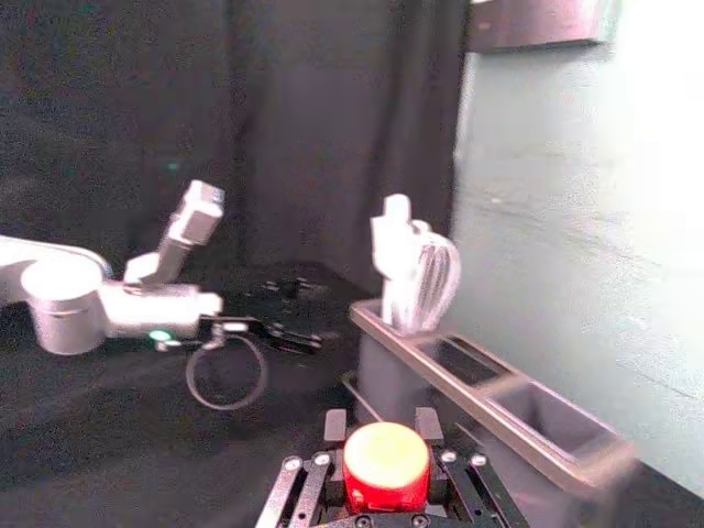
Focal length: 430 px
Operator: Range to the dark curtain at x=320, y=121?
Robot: 86.4 cm
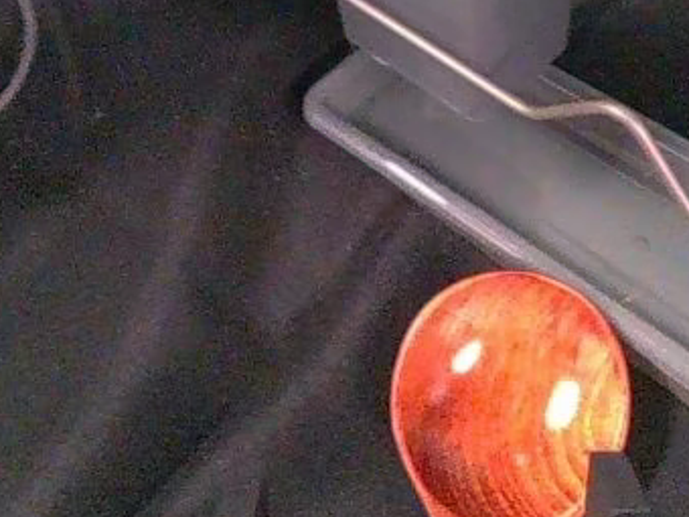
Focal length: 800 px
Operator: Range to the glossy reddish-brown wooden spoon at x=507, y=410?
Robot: 21.1 cm
